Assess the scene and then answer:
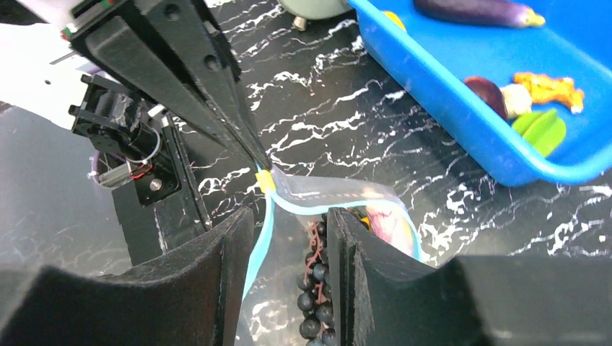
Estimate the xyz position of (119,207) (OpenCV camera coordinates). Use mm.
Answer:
(-299, 50, 496)

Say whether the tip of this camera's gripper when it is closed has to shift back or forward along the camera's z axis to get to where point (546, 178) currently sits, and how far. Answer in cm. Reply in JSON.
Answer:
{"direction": "forward", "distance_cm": 14.9}

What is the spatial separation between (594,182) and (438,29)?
32.0 centimetres

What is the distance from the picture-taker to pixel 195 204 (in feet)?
1.586

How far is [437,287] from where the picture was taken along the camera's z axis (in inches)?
1.69

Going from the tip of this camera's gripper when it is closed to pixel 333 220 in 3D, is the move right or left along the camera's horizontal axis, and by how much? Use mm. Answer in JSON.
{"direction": "right", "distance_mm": 20}

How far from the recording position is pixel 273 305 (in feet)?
1.338

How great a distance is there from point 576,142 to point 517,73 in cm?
13.3

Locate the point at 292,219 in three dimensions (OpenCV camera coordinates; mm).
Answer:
(-19, 62, 446)

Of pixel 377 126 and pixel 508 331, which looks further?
pixel 377 126

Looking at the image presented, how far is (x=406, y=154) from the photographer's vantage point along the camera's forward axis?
0.455 m

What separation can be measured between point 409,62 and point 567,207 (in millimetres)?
276

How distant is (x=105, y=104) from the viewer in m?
0.398

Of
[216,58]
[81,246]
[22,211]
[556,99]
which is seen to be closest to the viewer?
[216,58]

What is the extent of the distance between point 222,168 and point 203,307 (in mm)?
427

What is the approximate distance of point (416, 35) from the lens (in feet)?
1.718

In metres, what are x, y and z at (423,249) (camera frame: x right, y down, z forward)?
(0.152, 0.096, 0.405)

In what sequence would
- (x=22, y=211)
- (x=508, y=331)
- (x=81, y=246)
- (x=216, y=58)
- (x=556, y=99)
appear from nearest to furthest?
(x=508, y=331), (x=216, y=58), (x=556, y=99), (x=81, y=246), (x=22, y=211)

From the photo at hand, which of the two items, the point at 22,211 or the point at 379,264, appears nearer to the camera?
the point at 379,264

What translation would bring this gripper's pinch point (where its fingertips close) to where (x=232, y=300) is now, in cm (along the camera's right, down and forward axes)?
(-1.9, 2.8, -3.5)

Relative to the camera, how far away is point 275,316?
403 millimetres

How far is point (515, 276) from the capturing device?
0.106ft

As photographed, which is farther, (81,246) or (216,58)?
(81,246)

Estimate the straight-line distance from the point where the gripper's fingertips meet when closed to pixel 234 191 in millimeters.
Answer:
342

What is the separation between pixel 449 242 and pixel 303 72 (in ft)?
1.155

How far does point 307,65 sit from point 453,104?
262 mm

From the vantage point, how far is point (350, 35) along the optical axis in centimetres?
55.0
